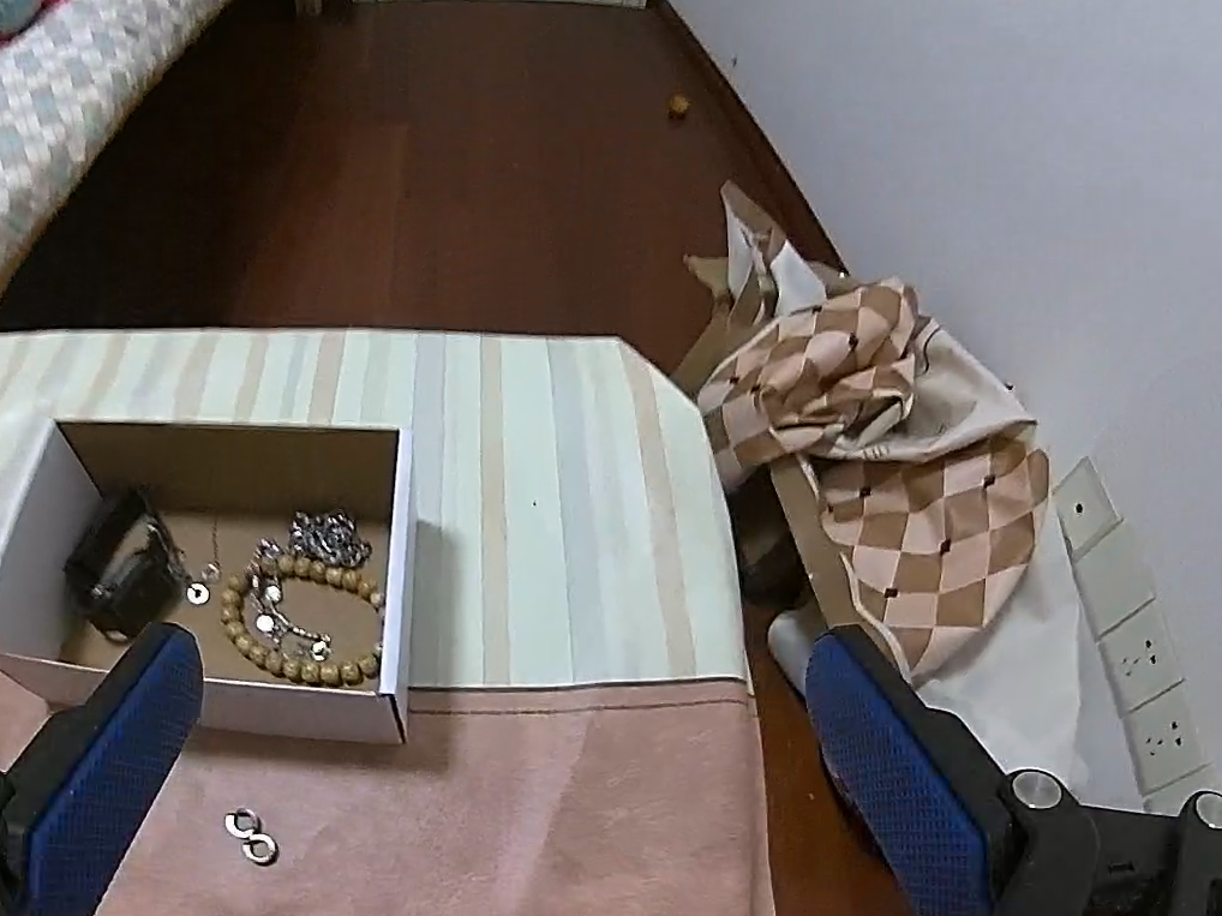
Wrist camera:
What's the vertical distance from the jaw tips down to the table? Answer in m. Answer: The drop is 0.192 m.
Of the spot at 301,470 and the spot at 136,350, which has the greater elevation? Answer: It's the spot at 301,470.
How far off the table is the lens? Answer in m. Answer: The camera is at 0.315 m.
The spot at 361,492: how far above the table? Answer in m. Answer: Its height is 0.023 m.
